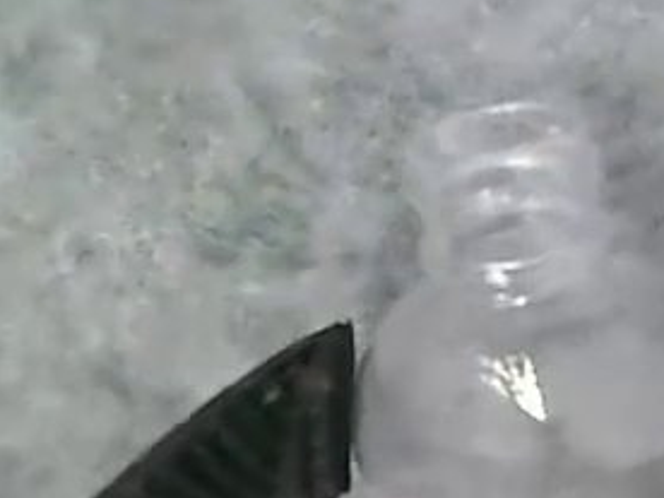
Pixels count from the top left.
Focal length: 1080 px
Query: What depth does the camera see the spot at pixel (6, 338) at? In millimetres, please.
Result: 144
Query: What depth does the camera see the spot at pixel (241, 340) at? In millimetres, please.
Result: 144
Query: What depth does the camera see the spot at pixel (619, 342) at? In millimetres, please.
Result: 133
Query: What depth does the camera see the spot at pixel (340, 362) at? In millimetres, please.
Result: 130
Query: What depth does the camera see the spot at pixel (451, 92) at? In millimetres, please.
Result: 133
